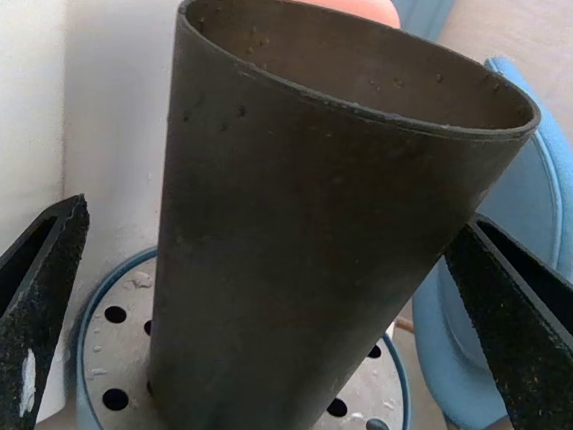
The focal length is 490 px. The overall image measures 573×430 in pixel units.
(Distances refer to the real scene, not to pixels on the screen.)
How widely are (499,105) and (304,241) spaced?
6.0 cm

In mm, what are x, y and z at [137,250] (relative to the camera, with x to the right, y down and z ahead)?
(-64, 15, 200)

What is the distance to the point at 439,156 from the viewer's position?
0.079m

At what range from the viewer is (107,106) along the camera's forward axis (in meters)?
0.123

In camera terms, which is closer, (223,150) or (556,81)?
(223,150)

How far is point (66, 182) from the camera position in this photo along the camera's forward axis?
0.118m

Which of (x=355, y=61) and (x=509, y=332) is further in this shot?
(x=355, y=61)

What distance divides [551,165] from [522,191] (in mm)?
56

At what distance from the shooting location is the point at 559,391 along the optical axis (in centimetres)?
8.4

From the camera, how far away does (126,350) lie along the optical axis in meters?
0.160

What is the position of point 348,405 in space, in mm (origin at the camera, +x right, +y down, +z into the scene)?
(21, 66, 170)

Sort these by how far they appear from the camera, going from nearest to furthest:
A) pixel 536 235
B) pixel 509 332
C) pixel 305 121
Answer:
pixel 305 121
pixel 509 332
pixel 536 235

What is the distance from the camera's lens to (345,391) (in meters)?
0.174

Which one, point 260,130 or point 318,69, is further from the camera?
point 318,69

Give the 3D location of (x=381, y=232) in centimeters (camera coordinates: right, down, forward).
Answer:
(1.6, 0.3, 8.9)

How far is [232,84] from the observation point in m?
0.079

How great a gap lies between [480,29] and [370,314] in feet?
3.376

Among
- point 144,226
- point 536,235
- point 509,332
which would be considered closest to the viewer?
point 509,332

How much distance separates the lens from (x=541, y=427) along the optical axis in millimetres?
88

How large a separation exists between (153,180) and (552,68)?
3.414 ft

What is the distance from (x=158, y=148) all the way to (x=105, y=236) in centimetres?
3.8

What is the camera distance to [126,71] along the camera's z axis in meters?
0.125

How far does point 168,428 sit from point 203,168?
0.093 m
